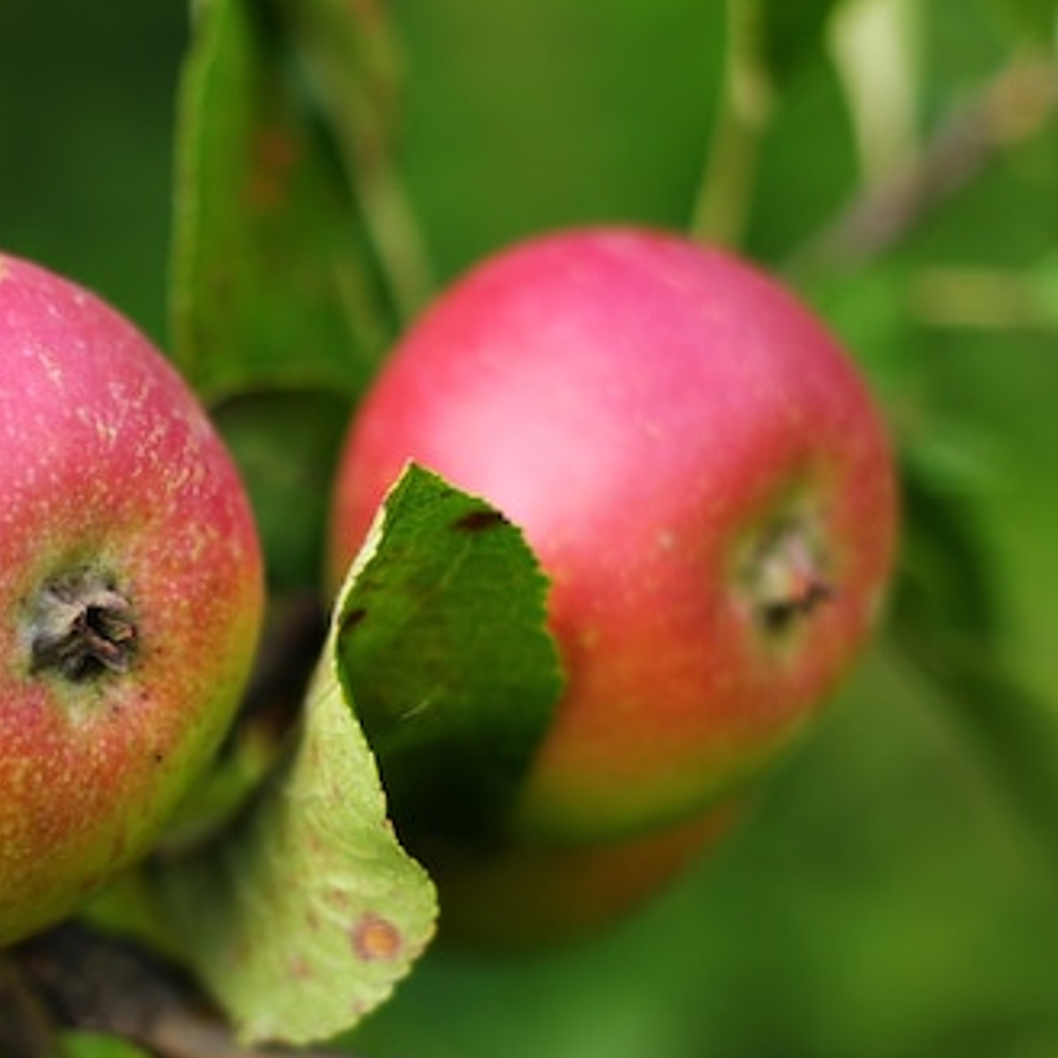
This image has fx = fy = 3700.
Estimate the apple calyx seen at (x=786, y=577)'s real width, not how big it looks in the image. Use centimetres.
1.4 centimetres
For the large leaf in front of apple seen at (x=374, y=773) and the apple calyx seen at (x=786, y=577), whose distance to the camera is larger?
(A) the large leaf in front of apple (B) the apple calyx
B
